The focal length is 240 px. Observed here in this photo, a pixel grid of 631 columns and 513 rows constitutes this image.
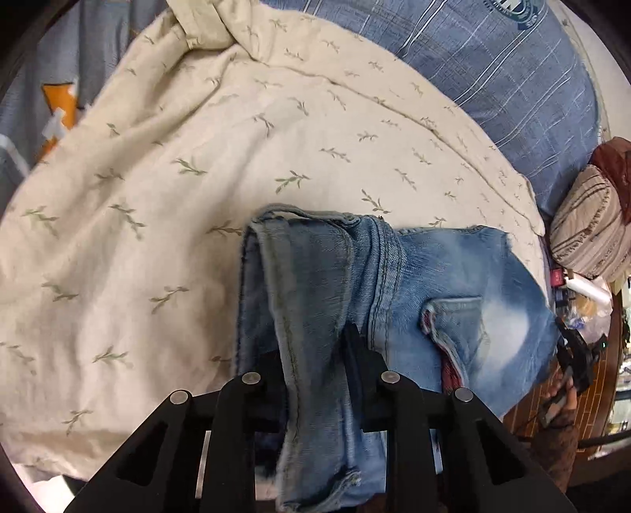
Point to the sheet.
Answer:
[197, 177]

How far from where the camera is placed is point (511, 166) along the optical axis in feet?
1.371
